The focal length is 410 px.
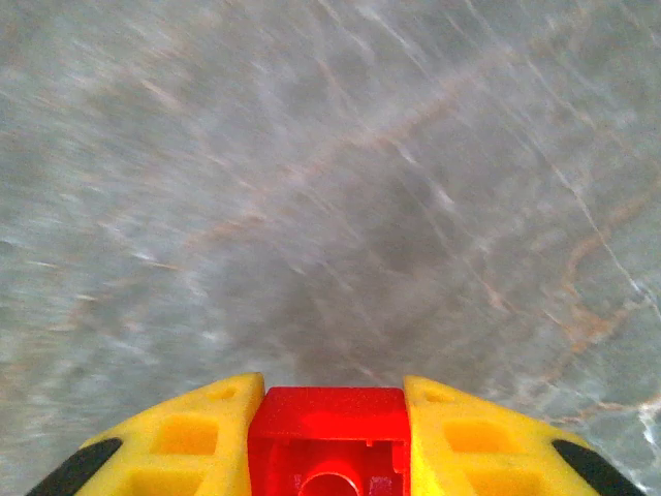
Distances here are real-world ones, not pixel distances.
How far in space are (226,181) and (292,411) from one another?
6.8 cm

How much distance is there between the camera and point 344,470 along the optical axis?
7.4 cm

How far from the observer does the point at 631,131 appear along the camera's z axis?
0.100 metres

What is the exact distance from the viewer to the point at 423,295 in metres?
0.111

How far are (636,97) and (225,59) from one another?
0.108 metres

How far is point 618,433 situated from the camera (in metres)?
0.106

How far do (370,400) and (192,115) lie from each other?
0.091 m

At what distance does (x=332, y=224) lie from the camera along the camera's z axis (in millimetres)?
113

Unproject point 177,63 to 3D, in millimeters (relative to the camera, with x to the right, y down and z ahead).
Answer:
(-46, -52, 116)

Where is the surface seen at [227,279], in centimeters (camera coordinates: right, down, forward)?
(-3.2, 1.0, 11.9)

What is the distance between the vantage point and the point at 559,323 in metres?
0.106

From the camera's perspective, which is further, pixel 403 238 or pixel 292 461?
pixel 403 238

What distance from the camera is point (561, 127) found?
10.3 centimetres

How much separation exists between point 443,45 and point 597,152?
1.89 inches

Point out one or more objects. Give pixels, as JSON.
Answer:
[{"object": "red brick", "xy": [331, 439]}]

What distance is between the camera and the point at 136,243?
12.2 centimetres

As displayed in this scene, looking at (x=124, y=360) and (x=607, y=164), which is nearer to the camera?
(x=607, y=164)

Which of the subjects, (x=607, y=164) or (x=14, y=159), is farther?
(x=14, y=159)
